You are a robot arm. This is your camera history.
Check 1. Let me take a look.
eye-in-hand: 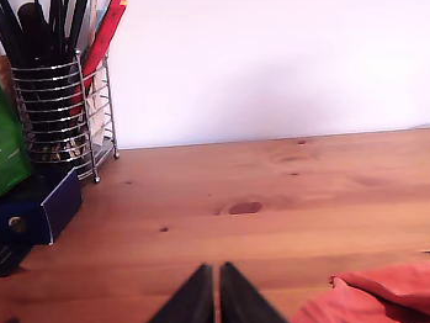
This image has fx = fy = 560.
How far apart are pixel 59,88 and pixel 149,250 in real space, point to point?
8.0 inches.

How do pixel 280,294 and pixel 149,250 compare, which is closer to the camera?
Pixel 280,294.

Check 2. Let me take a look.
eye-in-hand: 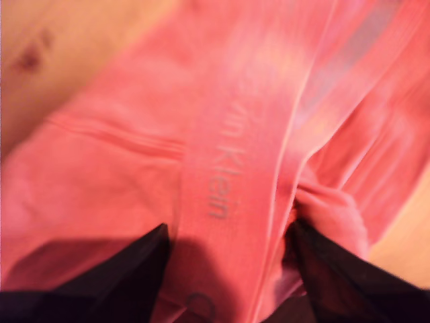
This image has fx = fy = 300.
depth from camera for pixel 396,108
5.9 inches.

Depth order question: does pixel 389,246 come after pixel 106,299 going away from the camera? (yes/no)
Yes.

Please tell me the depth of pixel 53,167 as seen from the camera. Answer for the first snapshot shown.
23.9 inches.

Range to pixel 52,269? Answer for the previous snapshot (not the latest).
19.9 inches.

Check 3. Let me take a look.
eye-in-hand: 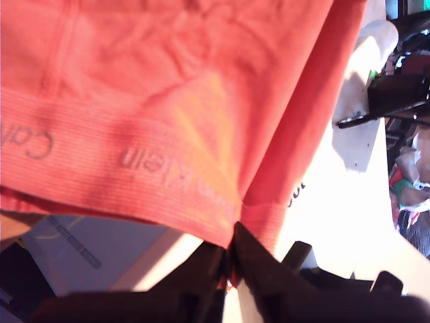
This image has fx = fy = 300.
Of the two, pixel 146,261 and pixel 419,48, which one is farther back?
Pixel 419,48.

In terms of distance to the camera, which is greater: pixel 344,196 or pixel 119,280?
Pixel 344,196.

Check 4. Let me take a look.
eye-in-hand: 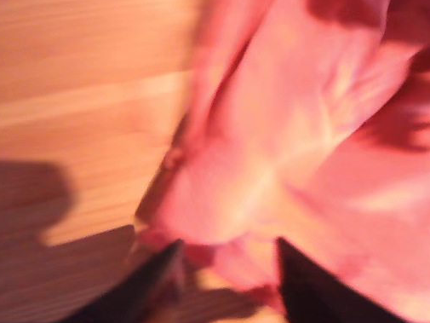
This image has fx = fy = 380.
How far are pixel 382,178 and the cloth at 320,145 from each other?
1.5 inches.

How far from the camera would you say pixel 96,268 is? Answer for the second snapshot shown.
3.6 inches.

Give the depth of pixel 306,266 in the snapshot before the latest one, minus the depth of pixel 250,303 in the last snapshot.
6.5 inches.

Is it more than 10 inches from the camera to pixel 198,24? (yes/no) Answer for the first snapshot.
Yes.

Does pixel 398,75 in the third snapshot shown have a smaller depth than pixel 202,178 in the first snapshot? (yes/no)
Yes.

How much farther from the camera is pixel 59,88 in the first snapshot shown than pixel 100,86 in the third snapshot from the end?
16.9 inches.

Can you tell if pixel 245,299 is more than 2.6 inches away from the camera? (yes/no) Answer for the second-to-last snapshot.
Yes.

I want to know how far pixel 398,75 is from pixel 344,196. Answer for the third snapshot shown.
7.5 inches.

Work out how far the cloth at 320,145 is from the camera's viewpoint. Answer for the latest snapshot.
7.8 inches.

